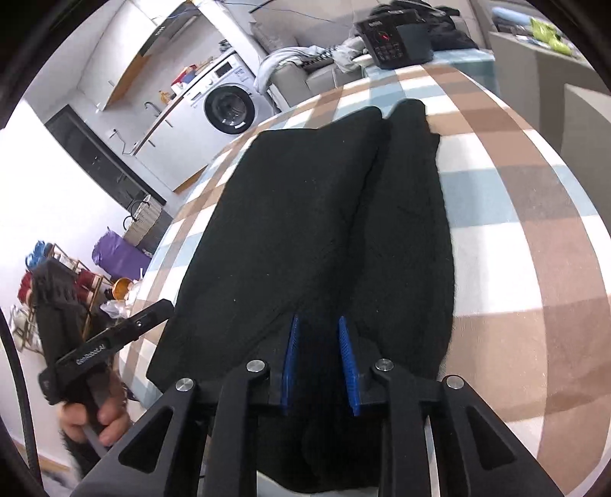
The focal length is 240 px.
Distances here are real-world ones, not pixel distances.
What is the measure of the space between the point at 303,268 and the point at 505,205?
15.8cm

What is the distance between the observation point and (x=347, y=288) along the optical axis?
0.140 meters

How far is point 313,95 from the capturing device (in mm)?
1391

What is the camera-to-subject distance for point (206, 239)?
214 mm

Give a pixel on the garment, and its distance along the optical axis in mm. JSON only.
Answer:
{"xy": [305, 213], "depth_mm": 176}

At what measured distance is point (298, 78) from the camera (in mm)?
1284

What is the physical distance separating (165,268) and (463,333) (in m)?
0.390

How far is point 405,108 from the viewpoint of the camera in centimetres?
21.8

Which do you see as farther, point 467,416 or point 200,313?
point 200,313

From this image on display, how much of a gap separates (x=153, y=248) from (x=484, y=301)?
1.817 metres

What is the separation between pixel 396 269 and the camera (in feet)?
0.444

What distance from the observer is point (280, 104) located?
1.538 m

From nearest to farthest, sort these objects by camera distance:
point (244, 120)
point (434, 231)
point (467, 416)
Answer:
point (467, 416) < point (434, 231) < point (244, 120)

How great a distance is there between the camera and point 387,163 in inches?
7.22

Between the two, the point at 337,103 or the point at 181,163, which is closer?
the point at 337,103

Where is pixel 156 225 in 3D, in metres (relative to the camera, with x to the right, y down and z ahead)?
(-1.098, -0.260, 1.330)

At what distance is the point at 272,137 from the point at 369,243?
0.208 m

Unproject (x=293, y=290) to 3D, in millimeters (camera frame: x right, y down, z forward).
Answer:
(-14, 17, 146)
